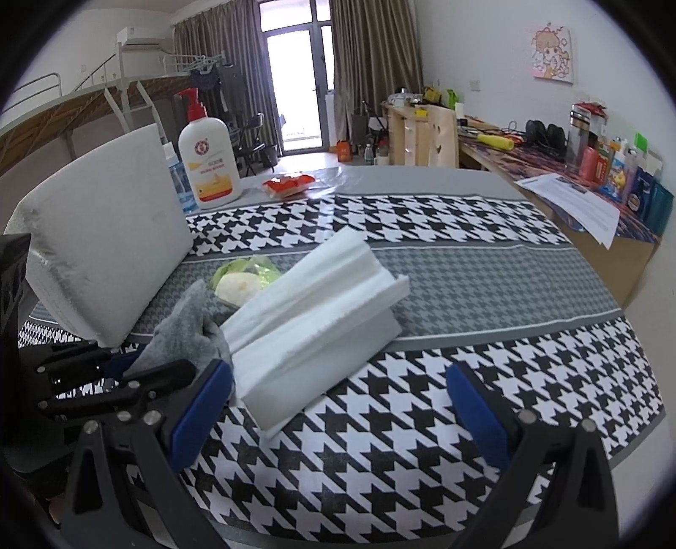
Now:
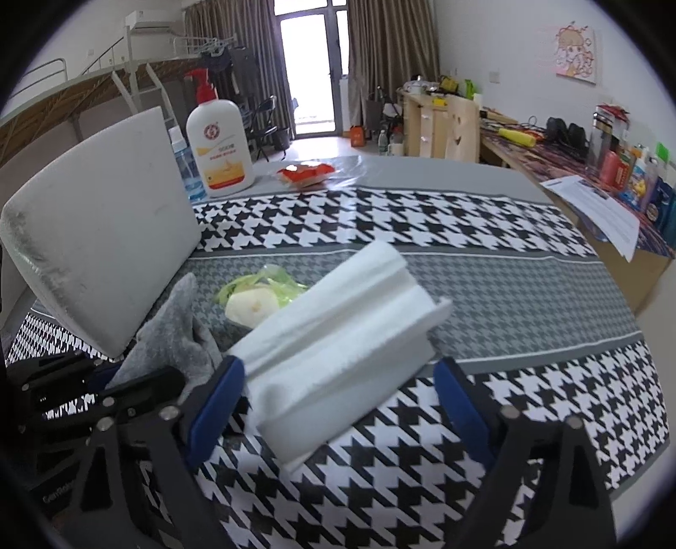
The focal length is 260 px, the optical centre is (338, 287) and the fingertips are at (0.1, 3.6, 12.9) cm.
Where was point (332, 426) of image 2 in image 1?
[307, 394]
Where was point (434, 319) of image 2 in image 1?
[393, 293]
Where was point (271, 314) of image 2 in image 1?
[255, 294]
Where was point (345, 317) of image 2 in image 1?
[319, 297]
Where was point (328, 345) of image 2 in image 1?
[303, 320]
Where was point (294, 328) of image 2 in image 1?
[274, 306]
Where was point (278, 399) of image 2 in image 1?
[259, 369]
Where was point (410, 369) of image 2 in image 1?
[378, 343]
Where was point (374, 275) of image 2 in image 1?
[343, 259]
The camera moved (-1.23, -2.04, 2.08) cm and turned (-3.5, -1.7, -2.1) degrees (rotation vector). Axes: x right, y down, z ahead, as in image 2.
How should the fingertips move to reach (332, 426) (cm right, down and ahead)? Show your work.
Match in image 1: (307, 394)
Lens distortion: too large to triangulate
Estimated depth ≈ 11.8 cm
Right of the camera ≈ -0.3 cm
Down from the camera ≈ 7.0 cm
Offset = (right, down, depth) - fingertips = (-0.3, 7.0, 11.8) - (0.1, 3.6, 12.9) = (-0.4, 3.4, -1.1) cm
Between the fingers? no
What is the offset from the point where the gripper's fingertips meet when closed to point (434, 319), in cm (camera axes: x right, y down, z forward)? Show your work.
Match in image 1: (393, 293)
Lens distortion: small
Without the rotation = (393, 293) rotated by (3.5, 1.7, 2.1) degrees = (401, 279)
Shift in y = 279 - 319 = -40 px
Pixels from centre = 279 - 287 = -8 px
Depth = (focal length · move down - pixels from centre · move ahead) / shift = (260 · (-2.04) - (-8) · 2.08) / (-40) = (-530.4 - (-16.64)) / (-40) = -513.76 / (-40) = 12.8 cm
Right of the camera ≈ 4.9 cm
Down from the camera ≈ 1.6 cm
Offset = (right, down, depth) - fingertips = (4.9, 1.6, 12.8) - (0.1, 3.6, 12.9) = (4.8, -2.0, -0.1) cm
Between the fingers? no
